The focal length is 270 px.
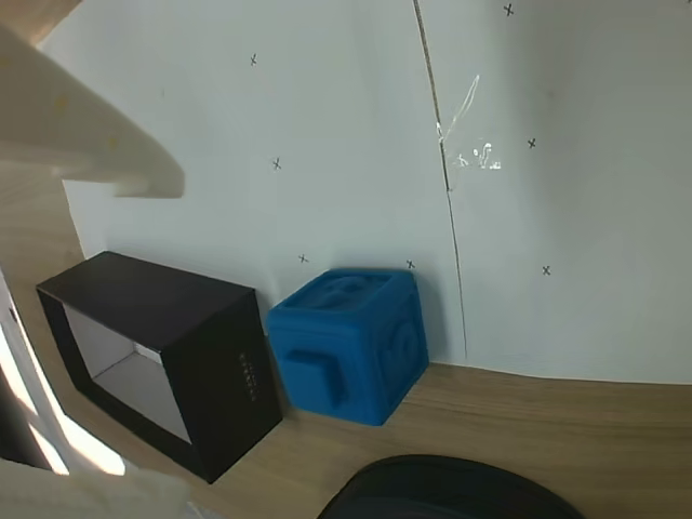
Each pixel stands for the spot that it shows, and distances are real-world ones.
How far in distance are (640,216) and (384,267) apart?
130 mm

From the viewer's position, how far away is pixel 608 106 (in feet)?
0.379

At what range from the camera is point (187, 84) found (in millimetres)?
198

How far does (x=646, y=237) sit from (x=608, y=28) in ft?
0.312

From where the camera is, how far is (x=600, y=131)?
0.119 metres

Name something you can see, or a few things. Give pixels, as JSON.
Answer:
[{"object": "box", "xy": [217, 358]}, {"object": "blue square", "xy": [351, 341]}]

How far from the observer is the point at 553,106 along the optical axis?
123 mm

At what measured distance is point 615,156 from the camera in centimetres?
12.0

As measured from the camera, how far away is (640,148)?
4.57 inches

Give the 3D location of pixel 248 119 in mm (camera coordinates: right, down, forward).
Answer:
(-64, -99, 189)

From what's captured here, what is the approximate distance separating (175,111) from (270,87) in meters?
0.094

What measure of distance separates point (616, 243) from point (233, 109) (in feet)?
0.801

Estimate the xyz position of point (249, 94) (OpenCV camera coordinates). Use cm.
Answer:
(-6.1, -11.3, 18.2)

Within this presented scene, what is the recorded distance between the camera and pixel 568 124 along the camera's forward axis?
123 millimetres

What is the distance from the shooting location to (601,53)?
110 millimetres

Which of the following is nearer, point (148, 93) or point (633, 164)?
point (633, 164)
